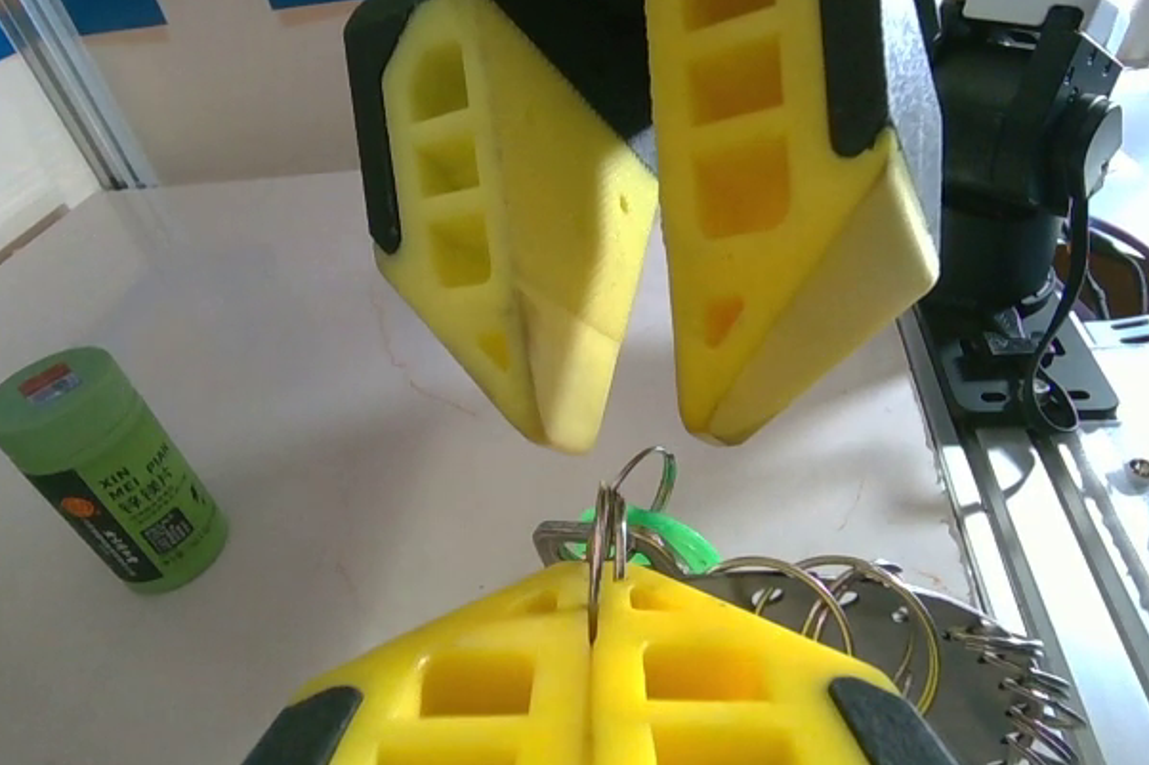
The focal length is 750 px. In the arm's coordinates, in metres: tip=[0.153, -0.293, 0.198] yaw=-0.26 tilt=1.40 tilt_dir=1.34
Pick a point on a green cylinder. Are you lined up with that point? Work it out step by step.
Green cylinder: pixel (75, 426)
Spot straight below the gripper: below the image
Gap right in the image ~ -0.213 m
Gap up in the image ~ 0.150 m
Image right, in the arm's axes = (cos(yaw), sin(yaw)) = (cos(-0.26), sin(-0.26)) = (0.966, -0.257)
Image up, in the arm's axes = (-sin(yaw), cos(yaw)) = (0.257, 0.966)
Move = gap right * image right + gap up * image up = -0.213 * (0.966, -0.257) + 0.150 * (0.257, 0.966) = (-0.167, 0.200) m
Target = tip + move = (0.153, -0.293) + (-0.167, 0.200) = (-0.014, -0.093) m
Distance to move = sqrt((-0.167)**2 + 0.200**2) = 0.261 m
Lined up (within 0.02 m)? 0.261 >= 0.02, so no
